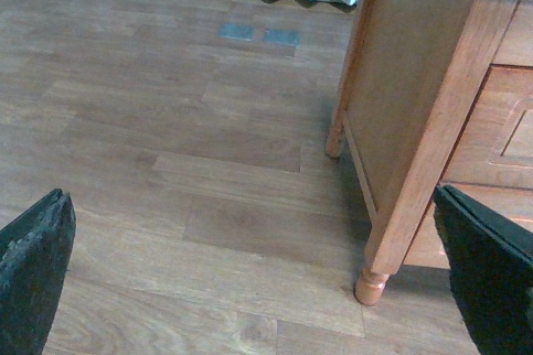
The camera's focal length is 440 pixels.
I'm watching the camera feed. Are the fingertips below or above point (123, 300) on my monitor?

In the photo, the fingertips are above point (123, 300).

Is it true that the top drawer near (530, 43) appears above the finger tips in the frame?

Yes.

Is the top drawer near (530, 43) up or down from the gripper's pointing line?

It's down in the gripper's frame.

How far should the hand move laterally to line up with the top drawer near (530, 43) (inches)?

Something like 11.7 in right.

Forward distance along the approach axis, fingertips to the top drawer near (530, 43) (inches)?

It's 12.2 in.

